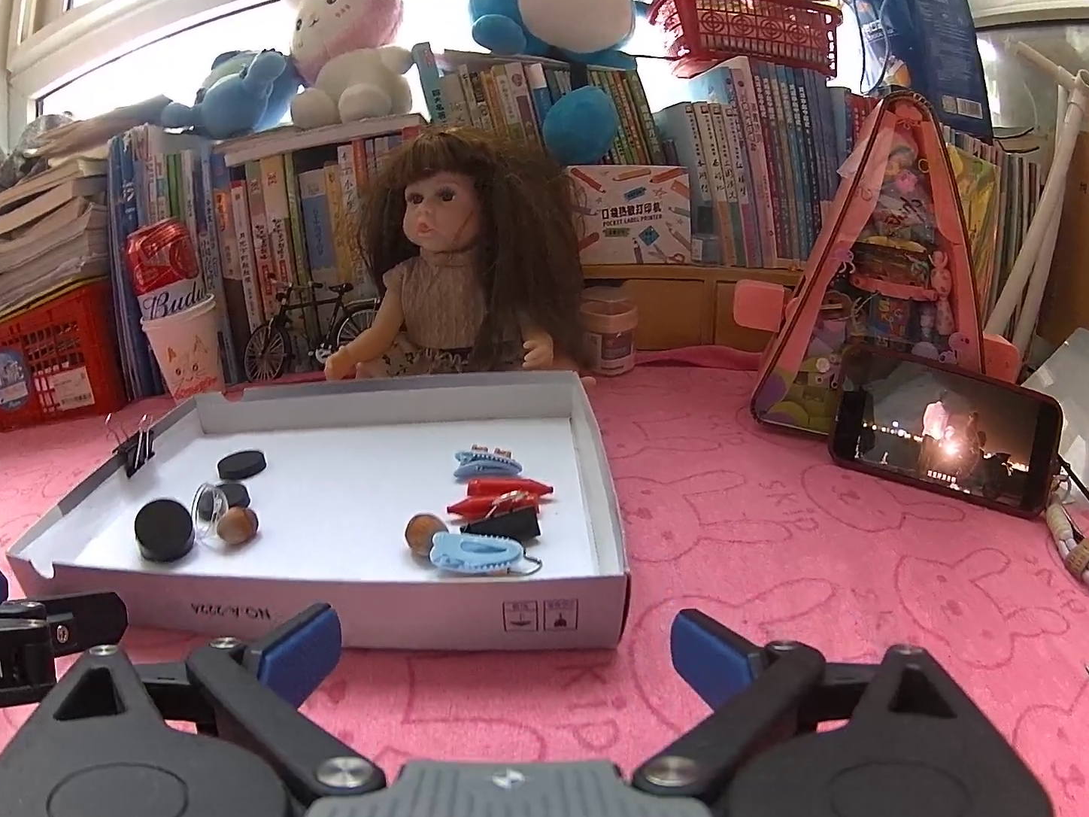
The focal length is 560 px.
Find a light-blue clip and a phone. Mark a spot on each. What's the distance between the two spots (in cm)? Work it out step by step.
Light-blue clip: pixel (473, 460), depth ≈ 32.2 cm
Phone: pixel (932, 426), depth ≈ 28.1 cm
Difference across the image ≈ 29.0 cm
Depth difference = 32.2 - 28.1 = 4.1 cm
Distance = √(difference across the image² + depth difference²) = √(29.0² + 4.1²) = 29.3 cm
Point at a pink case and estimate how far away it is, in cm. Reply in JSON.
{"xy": [887, 277], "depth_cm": 29.7}
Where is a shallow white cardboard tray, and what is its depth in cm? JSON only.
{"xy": [360, 457], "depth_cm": 35.4}
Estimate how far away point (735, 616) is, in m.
0.213
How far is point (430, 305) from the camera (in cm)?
43.9
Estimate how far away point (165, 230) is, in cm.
39.9
